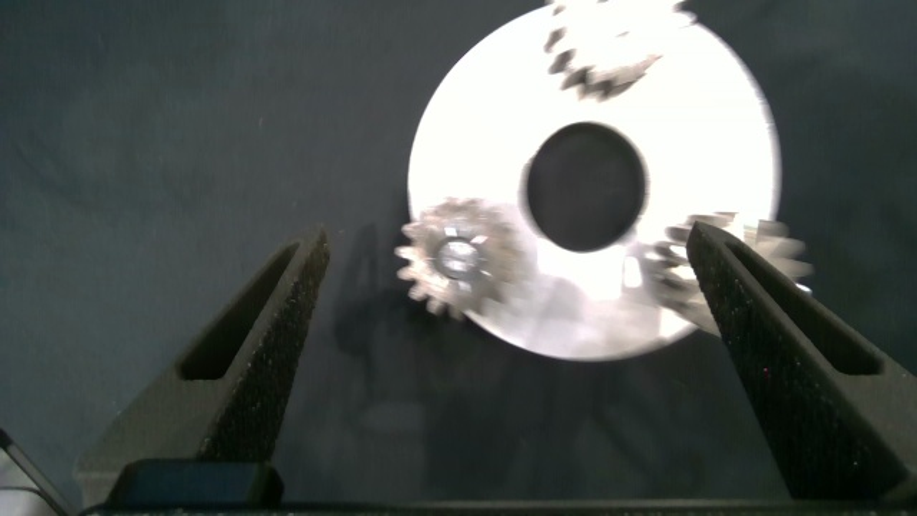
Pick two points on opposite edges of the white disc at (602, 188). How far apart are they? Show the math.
True size ~ 13.9 cm
Edges: (410, 166), (775, 208)
Size in pixels = sqrt((775 - 410)**2 + (208 - 166)**2) = 367 px
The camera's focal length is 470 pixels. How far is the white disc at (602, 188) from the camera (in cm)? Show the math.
Distance from the camera = focal length * true size / size in pixels = 470 * 13.9 / 367 = 17.8 cm
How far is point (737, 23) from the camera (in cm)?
17.4
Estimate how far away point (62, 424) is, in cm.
21.3
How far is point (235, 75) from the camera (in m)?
0.188
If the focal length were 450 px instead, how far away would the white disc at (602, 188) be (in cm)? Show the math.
Distance from the camera = focal length * true size / size in pixels = 450 * 13.9 / 367 = 17.0 cm
